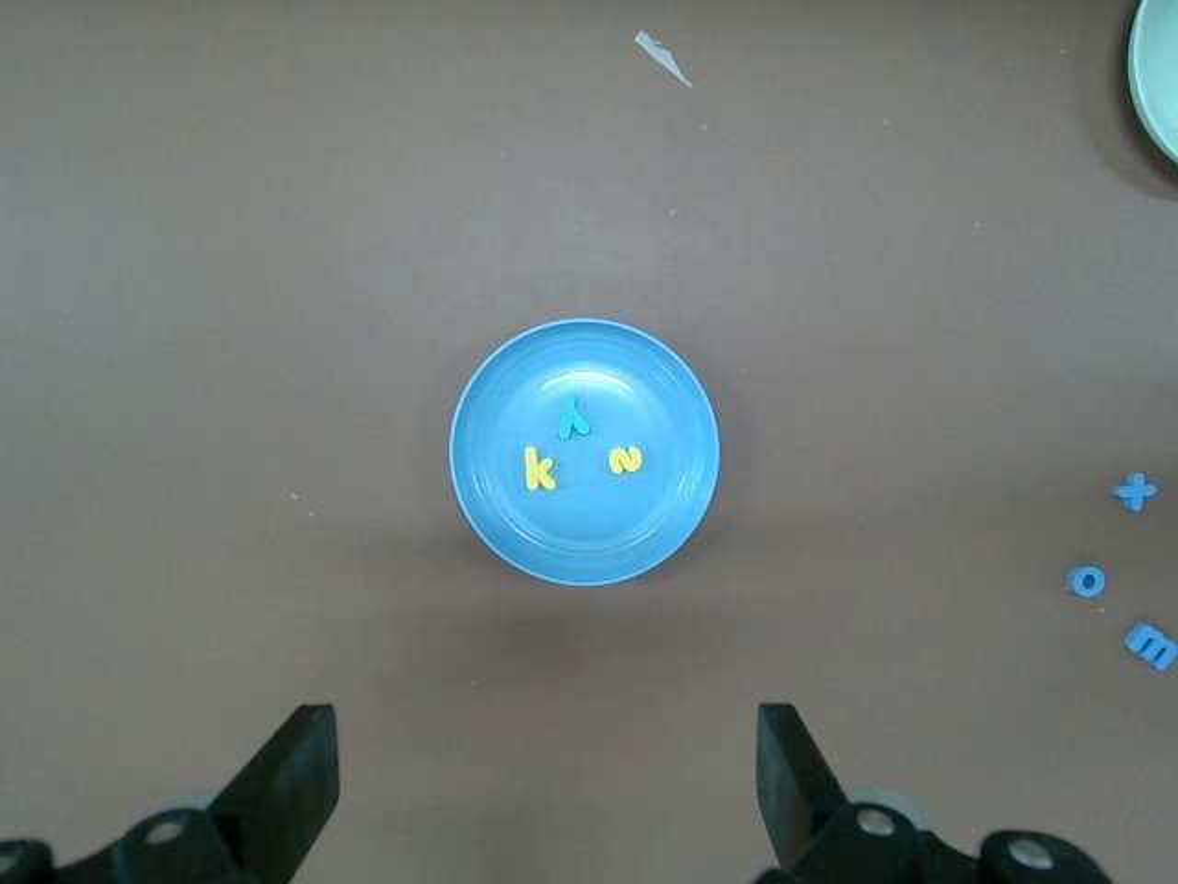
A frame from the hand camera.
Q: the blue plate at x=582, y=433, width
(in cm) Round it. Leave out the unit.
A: 20
